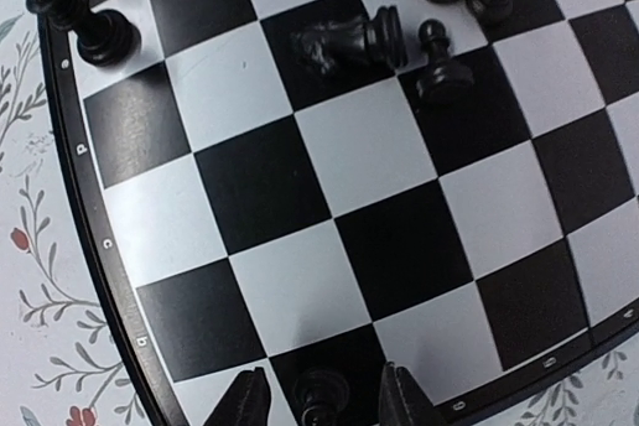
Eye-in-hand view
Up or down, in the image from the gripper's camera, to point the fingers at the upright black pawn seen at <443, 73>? up
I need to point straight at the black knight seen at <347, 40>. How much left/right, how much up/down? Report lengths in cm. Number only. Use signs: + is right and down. (0.7, -7.2)
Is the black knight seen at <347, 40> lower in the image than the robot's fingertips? no
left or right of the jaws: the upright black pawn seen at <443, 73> right
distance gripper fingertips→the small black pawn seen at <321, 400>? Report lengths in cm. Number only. 1.7
